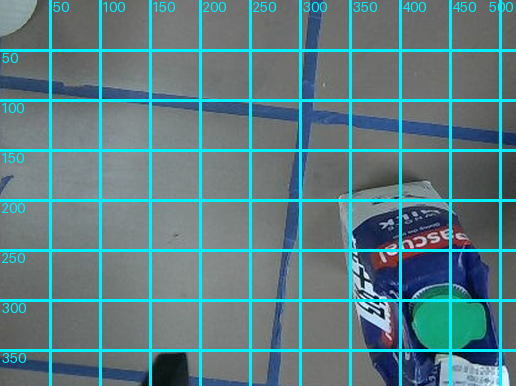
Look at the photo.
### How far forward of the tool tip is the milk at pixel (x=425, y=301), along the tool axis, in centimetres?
Roughly 11.6cm

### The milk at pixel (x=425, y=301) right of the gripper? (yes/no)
Yes

